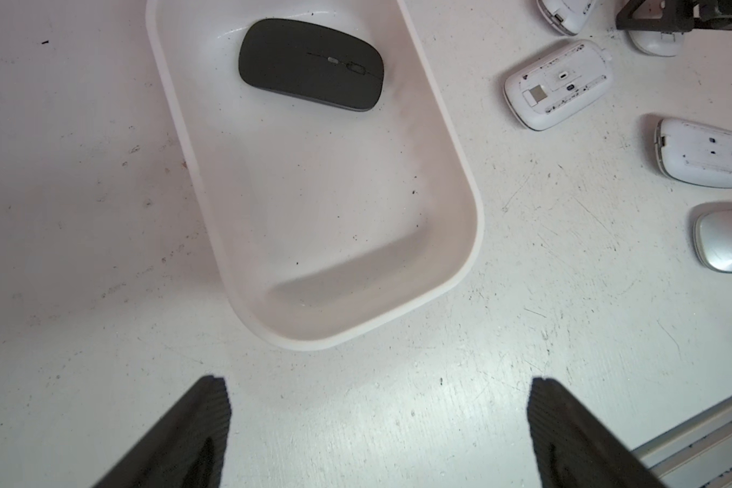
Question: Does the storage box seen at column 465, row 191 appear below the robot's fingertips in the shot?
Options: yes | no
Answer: no

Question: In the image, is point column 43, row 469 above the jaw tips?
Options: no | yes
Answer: no

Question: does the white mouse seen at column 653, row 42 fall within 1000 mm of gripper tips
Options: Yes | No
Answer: Yes

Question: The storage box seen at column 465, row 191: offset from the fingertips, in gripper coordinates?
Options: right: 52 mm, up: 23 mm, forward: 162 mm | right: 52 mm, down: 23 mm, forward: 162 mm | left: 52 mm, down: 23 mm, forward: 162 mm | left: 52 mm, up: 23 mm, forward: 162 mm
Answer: right: 52 mm, down: 23 mm, forward: 162 mm

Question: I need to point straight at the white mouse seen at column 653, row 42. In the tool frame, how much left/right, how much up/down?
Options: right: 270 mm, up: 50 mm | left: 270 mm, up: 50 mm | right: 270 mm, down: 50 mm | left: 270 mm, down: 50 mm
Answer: right: 270 mm, up: 50 mm

